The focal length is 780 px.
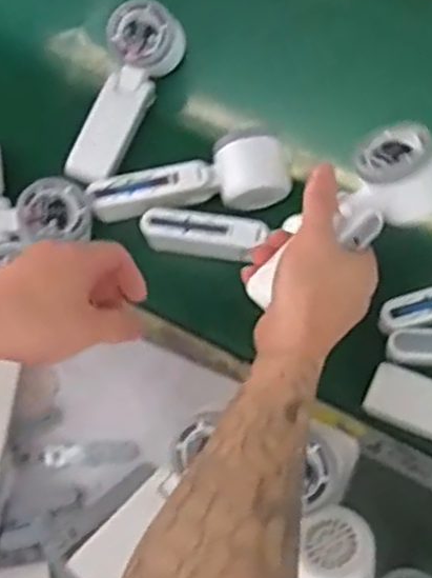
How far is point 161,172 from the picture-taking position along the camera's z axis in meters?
0.639

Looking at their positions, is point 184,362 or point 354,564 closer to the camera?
point 354,564

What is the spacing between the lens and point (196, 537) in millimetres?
386

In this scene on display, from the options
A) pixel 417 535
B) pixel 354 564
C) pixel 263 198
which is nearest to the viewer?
pixel 354 564

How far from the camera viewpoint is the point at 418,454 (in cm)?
59.8

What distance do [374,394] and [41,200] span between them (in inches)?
12.00

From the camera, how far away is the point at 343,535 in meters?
0.529

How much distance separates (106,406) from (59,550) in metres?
0.110

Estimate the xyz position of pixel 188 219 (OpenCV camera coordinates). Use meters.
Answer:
(-0.022, -0.056, 0.624)

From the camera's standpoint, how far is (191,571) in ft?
1.212

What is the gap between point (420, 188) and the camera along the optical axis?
0.534 meters

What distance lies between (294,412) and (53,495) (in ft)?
0.799

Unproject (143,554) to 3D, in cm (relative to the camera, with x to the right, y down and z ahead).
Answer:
(-3.6, 13.2, 39.8)

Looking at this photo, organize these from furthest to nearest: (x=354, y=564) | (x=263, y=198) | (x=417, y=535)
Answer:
1. (x=263, y=198)
2. (x=417, y=535)
3. (x=354, y=564)

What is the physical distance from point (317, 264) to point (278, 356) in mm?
71

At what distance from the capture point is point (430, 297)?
1.954 feet

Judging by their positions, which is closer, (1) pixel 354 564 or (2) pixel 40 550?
(1) pixel 354 564

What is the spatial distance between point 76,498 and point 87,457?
31 millimetres

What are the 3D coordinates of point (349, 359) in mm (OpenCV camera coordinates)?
(108, 57, 626)

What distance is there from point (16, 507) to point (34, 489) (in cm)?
1.8

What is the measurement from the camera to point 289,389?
45.0 cm

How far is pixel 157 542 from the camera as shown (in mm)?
397

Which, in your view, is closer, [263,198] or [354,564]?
[354,564]
